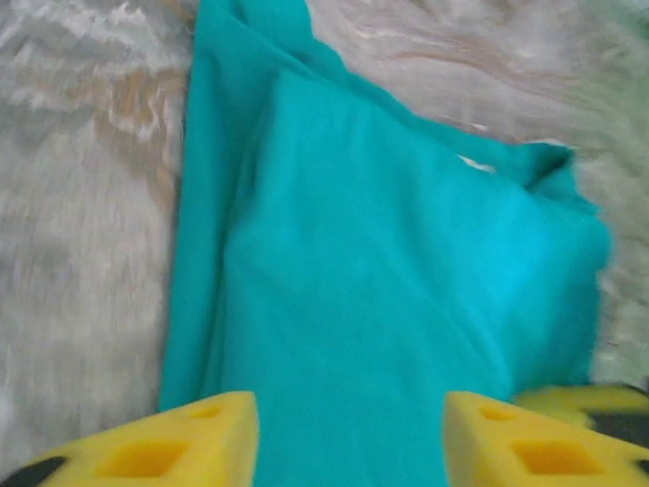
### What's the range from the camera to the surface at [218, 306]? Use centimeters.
Approximately 14.1 centimeters.

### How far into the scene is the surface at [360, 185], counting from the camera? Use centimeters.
Approximately 16.5 centimeters.

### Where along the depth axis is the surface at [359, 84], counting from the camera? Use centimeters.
Approximately 18.4 centimeters.

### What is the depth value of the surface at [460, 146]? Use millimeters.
Approximately 218 millimeters.

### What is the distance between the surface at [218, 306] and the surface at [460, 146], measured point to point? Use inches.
Approximately 5.7 inches.

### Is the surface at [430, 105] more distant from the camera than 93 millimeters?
Yes.

